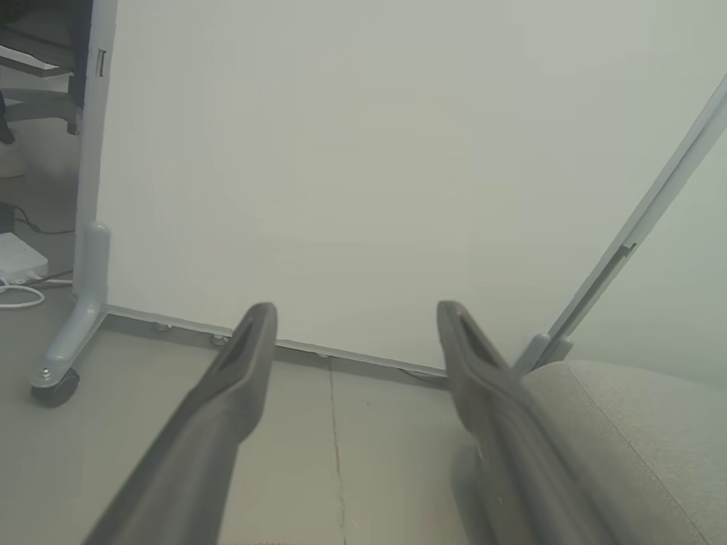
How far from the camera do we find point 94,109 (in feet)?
1.793

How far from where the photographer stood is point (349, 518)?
63.9 centimetres

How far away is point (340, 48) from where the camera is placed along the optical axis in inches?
22.00

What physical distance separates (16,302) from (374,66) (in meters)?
0.787

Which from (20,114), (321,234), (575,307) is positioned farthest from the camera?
(20,114)

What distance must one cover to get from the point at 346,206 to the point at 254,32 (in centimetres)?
29.4

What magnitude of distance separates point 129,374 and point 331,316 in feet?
1.228

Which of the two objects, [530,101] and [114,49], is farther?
[530,101]

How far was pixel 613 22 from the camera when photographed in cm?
60.1

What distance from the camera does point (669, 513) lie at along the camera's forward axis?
1.414 feet

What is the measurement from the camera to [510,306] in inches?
34.99

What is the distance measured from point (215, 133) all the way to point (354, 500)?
2.025 ft

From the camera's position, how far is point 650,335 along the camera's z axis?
3.342ft

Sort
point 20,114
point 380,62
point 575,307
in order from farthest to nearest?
1. point 20,114
2. point 575,307
3. point 380,62

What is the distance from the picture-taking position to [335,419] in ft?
2.629

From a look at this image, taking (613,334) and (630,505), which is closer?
(630,505)

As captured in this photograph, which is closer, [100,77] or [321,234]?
[100,77]

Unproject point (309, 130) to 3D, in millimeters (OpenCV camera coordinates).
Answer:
(-83, -219, 616)

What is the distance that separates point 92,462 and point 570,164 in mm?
903

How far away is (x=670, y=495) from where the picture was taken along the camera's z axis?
1.457ft

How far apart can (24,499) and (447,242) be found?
73.3cm

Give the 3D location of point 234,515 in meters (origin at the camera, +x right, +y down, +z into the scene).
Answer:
(-0.181, 0.342, 0.573)

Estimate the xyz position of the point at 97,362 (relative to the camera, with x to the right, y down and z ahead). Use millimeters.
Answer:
(-469, 159, 710)
